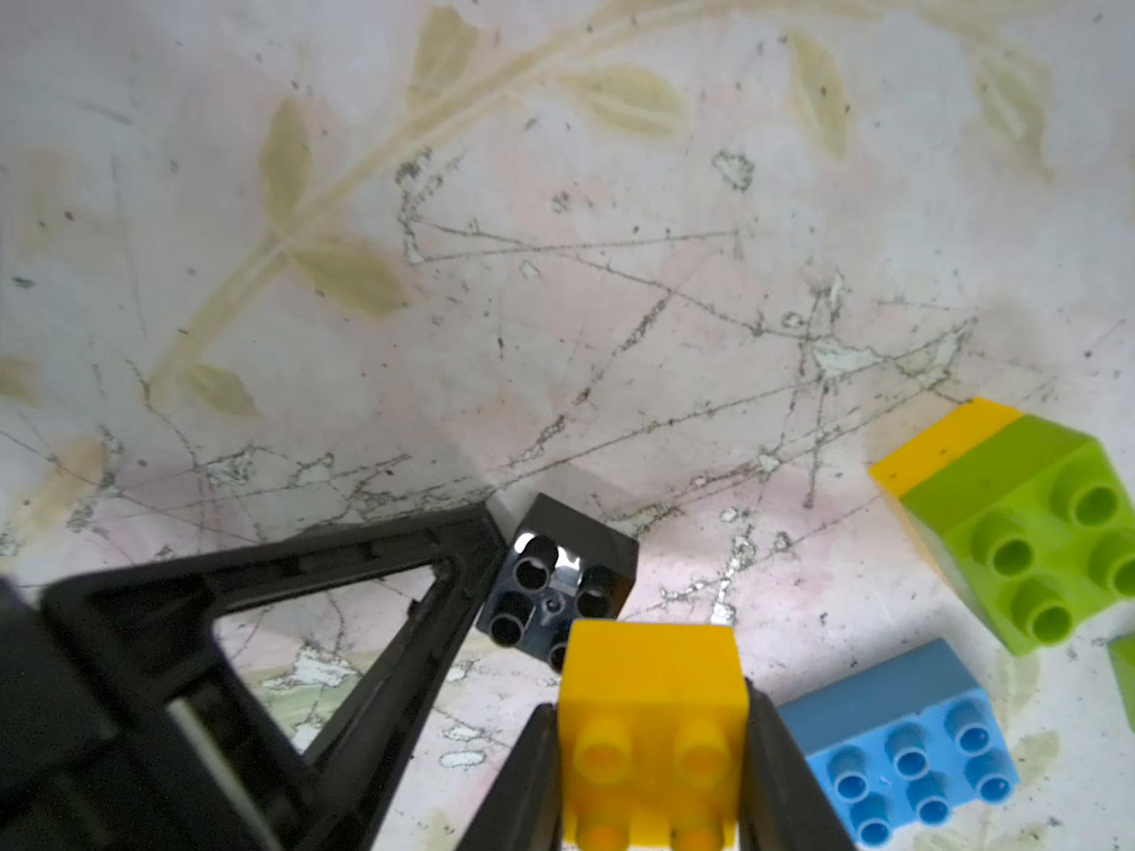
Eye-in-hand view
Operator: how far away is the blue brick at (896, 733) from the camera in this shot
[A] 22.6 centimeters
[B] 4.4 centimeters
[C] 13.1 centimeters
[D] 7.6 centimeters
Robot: [C] 13.1 centimeters
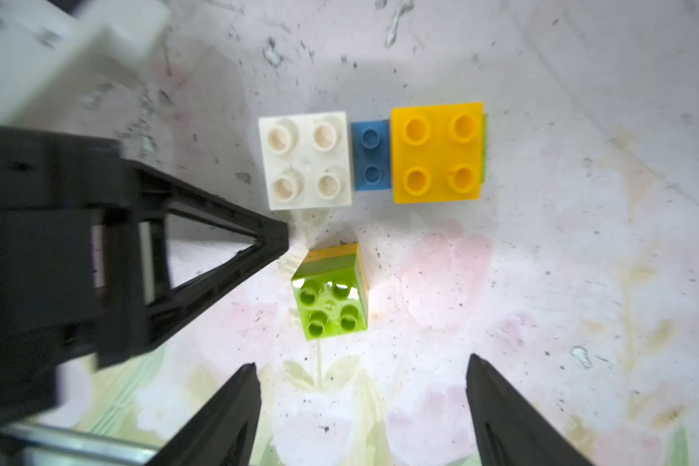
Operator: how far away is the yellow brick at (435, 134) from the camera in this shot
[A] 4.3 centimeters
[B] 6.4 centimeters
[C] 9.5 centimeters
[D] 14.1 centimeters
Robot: [C] 9.5 centimeters
